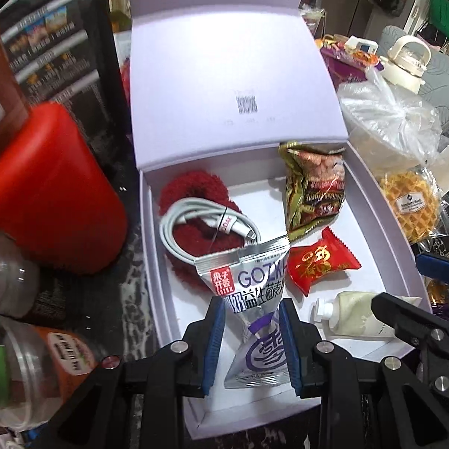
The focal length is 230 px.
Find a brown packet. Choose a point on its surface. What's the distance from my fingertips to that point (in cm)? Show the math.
Where the fingertips would meet: pixel (248, 303), depth ≈ 13.1 cm
Brown packet: pixel (316, 169), depth ≈ 20.4 cm
Ahead = object depth - fingertip depth = 20.4 - 13.1 = 7.3 cm
Right of the fingertips ≈ 6.4 cm
Down from the fingertips ≈ -10.6 cm
Straight-line distance = √(ahead² + right² + down²) = √(7.3² + 6.4² + (-10.6)²) = 14.4 cm
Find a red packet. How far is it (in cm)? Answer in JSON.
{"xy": [326, 256], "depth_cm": 18.8}
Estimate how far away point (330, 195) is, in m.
0.210
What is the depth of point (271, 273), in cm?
15.1
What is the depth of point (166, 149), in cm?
18.4
